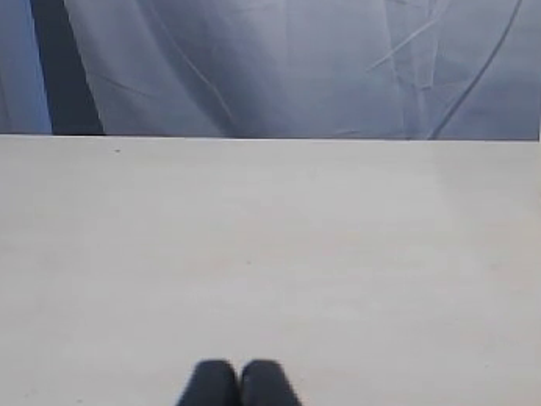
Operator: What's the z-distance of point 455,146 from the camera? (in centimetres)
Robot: 68.4 centimetres.
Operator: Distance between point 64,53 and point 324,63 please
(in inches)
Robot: 14.7 inches.
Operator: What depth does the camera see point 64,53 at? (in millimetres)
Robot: 1008 millimetres.
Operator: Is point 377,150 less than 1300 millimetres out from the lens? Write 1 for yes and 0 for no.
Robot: 1
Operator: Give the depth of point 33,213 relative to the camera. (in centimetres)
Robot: 58.3 centimetres.
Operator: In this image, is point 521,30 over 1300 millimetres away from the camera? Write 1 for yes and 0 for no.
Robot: 0
